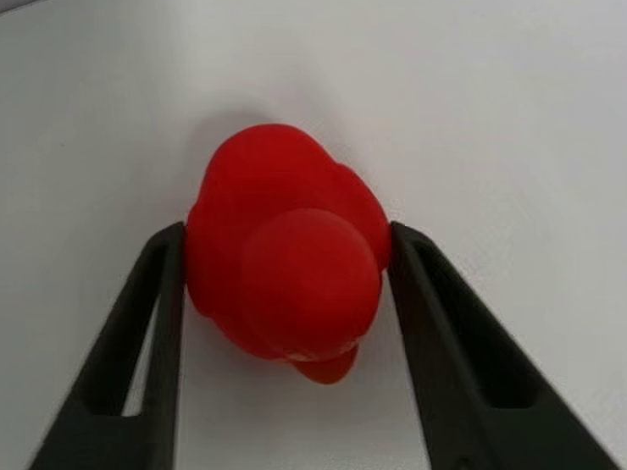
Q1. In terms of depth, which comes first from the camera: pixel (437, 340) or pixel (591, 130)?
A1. Pixel (437, 340)

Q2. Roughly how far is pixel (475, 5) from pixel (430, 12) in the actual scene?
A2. 13mm

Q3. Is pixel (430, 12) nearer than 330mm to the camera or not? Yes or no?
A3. Yes

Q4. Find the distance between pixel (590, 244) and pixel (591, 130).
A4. 32mm

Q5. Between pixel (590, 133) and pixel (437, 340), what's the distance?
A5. 90mm

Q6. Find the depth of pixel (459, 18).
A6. 162mm

